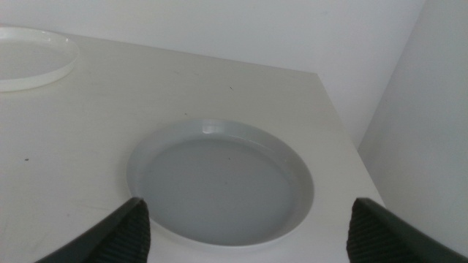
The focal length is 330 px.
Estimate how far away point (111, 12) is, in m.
0.58
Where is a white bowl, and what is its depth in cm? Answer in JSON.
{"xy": [33, 56], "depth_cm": 50.4}
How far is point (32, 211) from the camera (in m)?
0.28
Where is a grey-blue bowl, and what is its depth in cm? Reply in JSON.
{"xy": [221, 181], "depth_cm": 34.2}
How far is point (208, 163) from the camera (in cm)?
36.2
